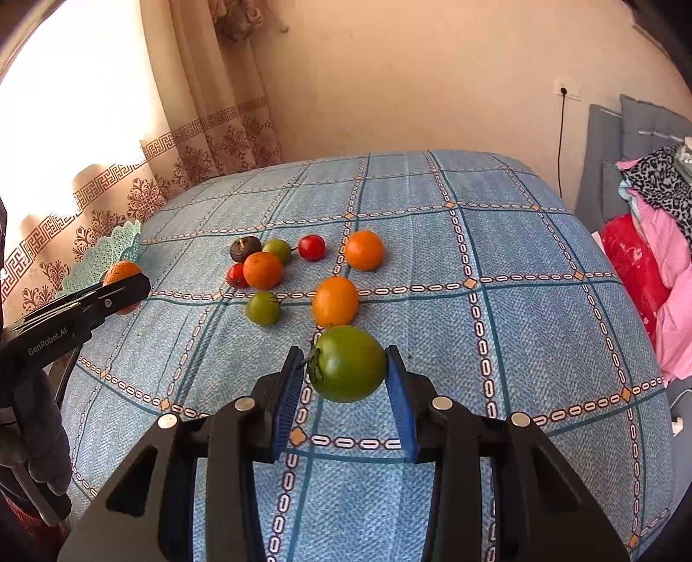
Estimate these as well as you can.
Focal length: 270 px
Question: Zoomed in at the bottom of this image and scrolling up, which of the dark round fruit at [243, 247] or the green fruit at [347, 363] comes into view first?
A: the green fruit
B: the dark round fruit
Answer: A

Question: Is the sign of range_to(the green fruit at [347, 363]) minus range_to(the orange at [335, 303]) negative or positive?
A: negative
B: positive
Answer: A

Question: If a second camera were placed far out along the first camera's view direction, facing back at it, which object would it see as closer, the green fruit at [347, 363] or the green tomato at [277, 247]?
A: the green tomato
B: the green fruit
Answer: A

Question: If a tool must reach the dark round fruit at [243, 247] from the side facing the green fruit at [347, 363], is that left or right, from the camera's view?
A: left
B: right
Answer: B

